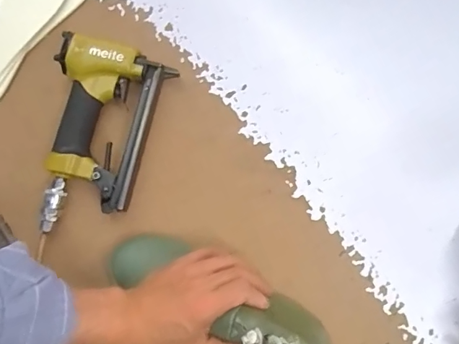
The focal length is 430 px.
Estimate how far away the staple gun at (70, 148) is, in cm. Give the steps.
Opposite edges: (119, 43), (46, 233)
Real span ≈ 24.0 cm
Span in the image = √((119 − 46)² + (233 − 43)²) = 204 px
Distance from the camera = focal length × real span ÷ span in the image = 430 × 24.0 ÷ 204 = 50.6 cm
